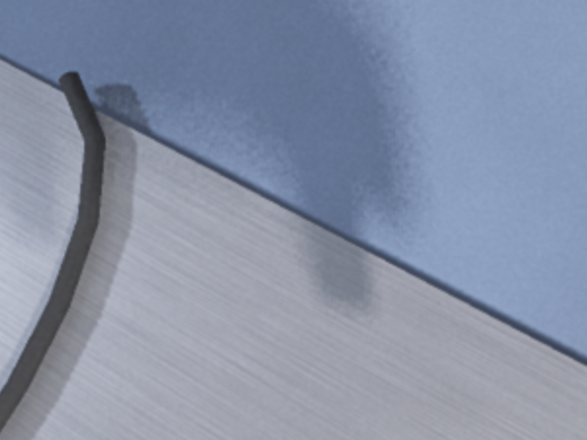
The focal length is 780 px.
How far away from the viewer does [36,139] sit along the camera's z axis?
7.07 inches

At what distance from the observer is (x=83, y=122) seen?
0.174 metres

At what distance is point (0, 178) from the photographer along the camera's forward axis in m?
0.178

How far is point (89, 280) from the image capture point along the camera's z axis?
0.170m

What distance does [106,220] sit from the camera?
0.173m

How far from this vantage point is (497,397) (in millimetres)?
155
